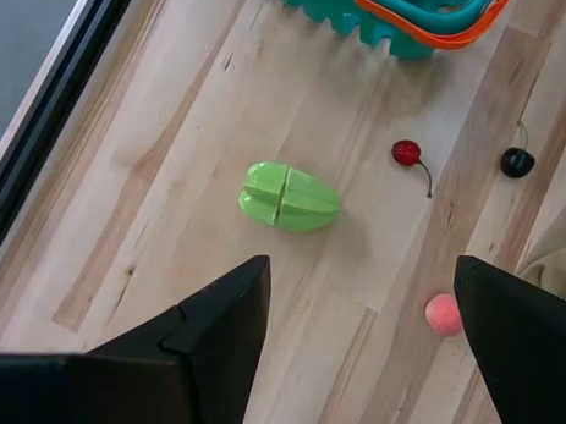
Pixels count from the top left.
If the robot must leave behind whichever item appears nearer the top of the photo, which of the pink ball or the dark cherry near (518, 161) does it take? the pink ball
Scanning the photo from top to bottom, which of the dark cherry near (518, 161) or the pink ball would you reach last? the pink ball
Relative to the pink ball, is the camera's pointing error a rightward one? no
